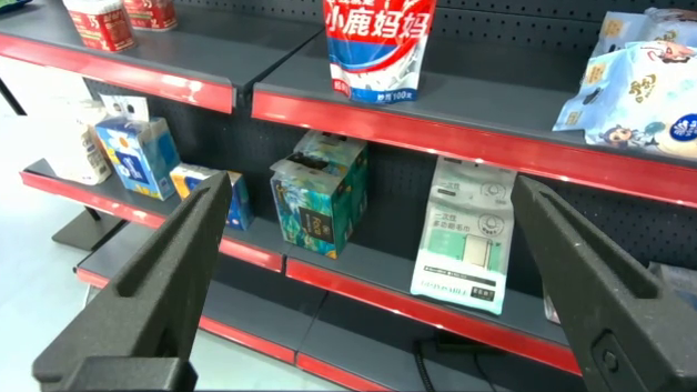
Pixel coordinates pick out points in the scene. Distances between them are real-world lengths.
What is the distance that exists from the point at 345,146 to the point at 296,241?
0.736 feet

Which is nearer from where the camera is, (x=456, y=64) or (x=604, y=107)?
(x=604, y=107)

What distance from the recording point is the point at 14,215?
4.486 feet

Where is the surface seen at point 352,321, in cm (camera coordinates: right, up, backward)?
(0.9, -35.2, -101.1)

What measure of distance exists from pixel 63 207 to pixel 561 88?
65.93 inches

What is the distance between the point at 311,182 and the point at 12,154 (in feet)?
5.712

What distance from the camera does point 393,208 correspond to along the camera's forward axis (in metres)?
0.862

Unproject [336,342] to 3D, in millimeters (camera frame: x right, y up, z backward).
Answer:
(-33, -393, -965)

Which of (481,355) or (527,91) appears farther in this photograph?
(481,355)

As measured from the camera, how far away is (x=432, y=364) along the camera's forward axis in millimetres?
937

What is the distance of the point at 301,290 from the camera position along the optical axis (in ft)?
3.520

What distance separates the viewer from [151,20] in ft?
2.123

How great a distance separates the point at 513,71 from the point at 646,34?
160 millimetres

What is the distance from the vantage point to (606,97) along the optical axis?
1.277 feet

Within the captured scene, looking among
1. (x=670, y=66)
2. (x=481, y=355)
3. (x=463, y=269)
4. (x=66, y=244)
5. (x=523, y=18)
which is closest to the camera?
(x=670, y=66)

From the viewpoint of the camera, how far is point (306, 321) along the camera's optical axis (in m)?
1.001

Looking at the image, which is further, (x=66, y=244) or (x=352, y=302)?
(x=66, y=244)

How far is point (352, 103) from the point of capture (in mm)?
482

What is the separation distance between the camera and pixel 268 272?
1.115 metres

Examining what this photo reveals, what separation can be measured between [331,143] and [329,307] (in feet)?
1.696

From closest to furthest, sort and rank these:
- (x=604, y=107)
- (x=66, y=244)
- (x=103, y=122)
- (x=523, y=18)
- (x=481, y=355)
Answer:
(x=604, y=107) < (x=523, y=18) < (x=103, y=122) < (x=481, y=355) < (x=66, y=244)

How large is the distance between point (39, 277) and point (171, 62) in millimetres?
1090

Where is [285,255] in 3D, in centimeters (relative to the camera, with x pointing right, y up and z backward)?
(-13.2, -12.6, -75.7)
